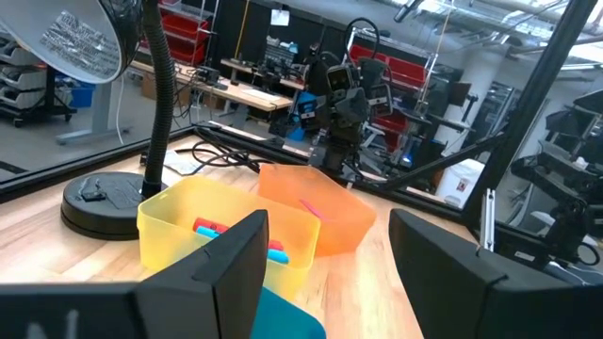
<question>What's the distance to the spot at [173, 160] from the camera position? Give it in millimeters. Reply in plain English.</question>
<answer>The camera sees the spot at [173, 160] at a depth of 586 millimeters.</answer>
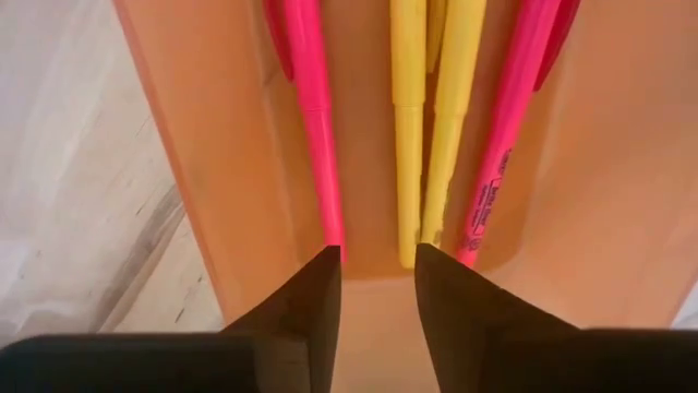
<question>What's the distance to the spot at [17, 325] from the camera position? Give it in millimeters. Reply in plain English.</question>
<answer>The camera sees the spot at [17, 325] at a depth of 194 millimeters.</answer>
